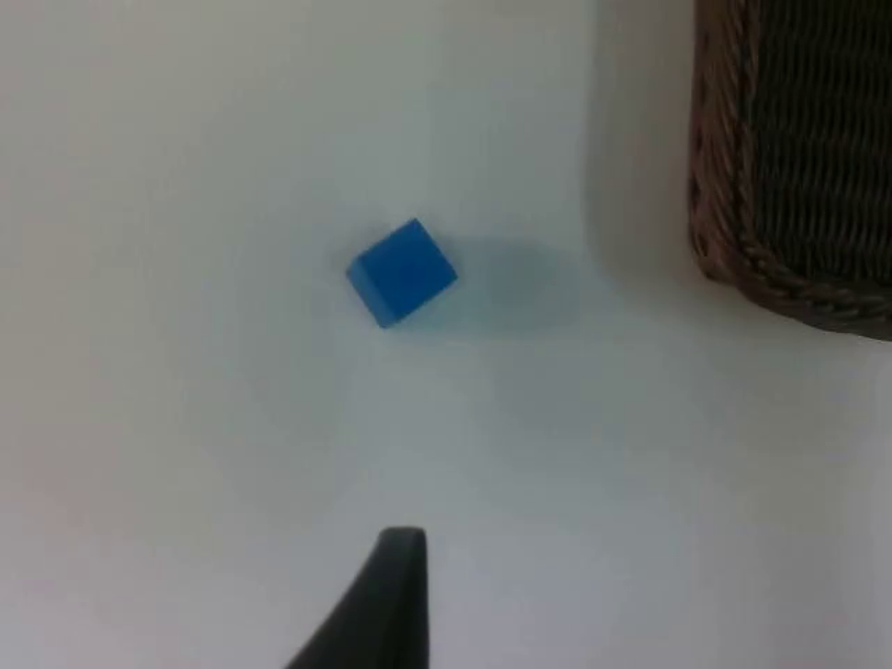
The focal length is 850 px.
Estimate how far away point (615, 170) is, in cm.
38.0
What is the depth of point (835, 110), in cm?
40.1
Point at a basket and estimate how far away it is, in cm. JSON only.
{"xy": [790, 117], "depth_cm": 39.7}
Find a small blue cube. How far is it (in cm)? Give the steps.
Position in the image: (404, 271)
Opposite edges: (363, 299), (438, 248)
Apparent size = √((438 − 363)² + (299 − 248)²) = 91 px
Physical size ≈ 3.6 cm
Depth = focal length × physical size / apparent size = 850 × 3.6 / 91 = 33.6 cm
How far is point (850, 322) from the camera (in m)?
0.330
